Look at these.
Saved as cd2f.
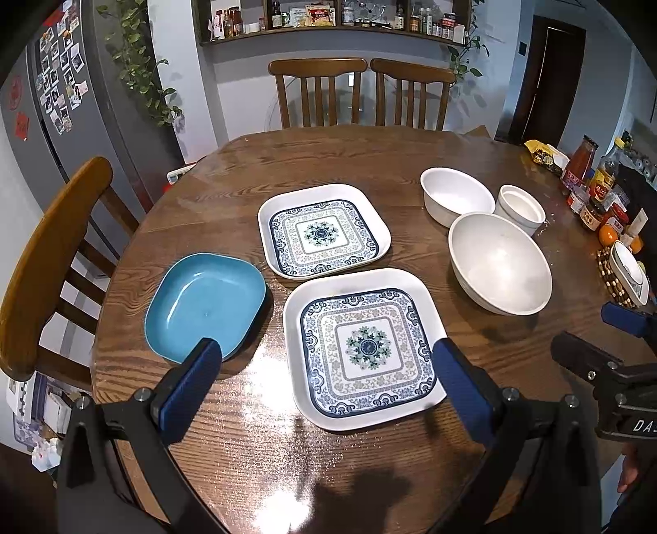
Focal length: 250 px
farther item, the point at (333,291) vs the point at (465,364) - The point at (333,291)
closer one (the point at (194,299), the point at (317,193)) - The point at (194,299)
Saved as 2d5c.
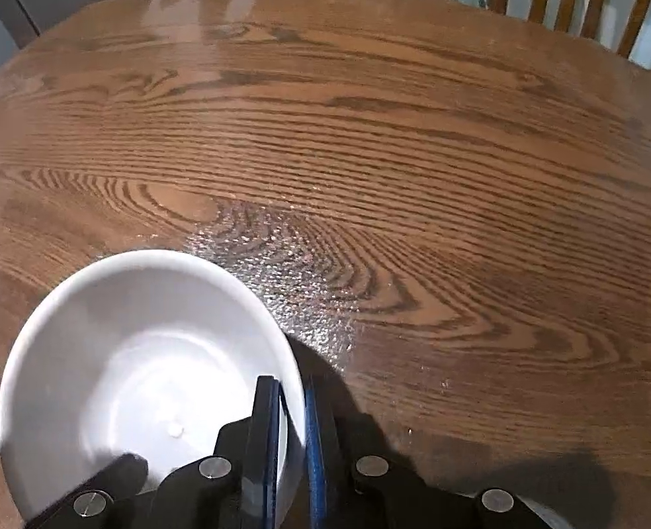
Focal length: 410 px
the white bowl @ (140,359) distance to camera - 6.0 in
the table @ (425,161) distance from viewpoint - 8.2 in
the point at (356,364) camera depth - 6.5 in
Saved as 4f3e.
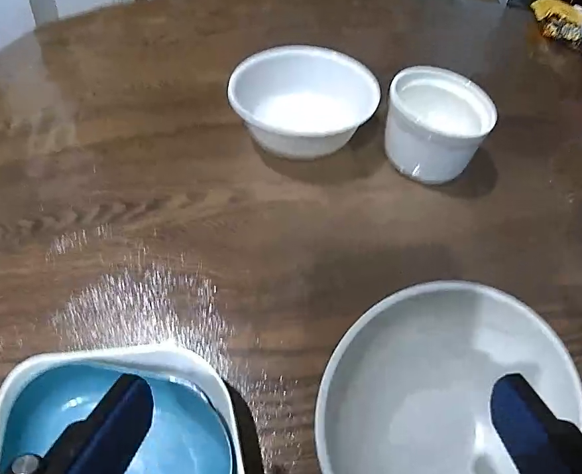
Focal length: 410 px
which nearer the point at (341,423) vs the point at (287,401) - The point at (341,423)
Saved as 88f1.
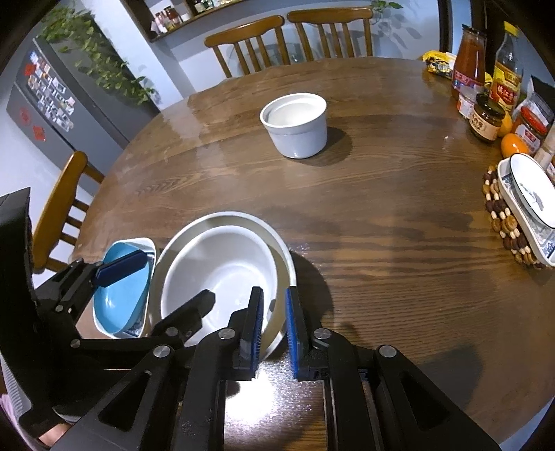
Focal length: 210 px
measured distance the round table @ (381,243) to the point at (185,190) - 11.3 in
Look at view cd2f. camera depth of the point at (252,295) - 10.0 in
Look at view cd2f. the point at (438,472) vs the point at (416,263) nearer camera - The point at (438,472)
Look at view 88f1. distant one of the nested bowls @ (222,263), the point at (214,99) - The point at (214,99)
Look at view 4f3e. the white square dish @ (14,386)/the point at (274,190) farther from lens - The point at (274,190)
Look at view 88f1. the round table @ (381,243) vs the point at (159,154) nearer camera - The round table @ (381,243)
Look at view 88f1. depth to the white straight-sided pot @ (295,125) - 8.3 in
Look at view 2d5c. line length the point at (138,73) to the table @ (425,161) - 9.0 in
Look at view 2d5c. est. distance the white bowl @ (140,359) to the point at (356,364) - 3.5 in
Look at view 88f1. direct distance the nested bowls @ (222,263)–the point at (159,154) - 14.1 in
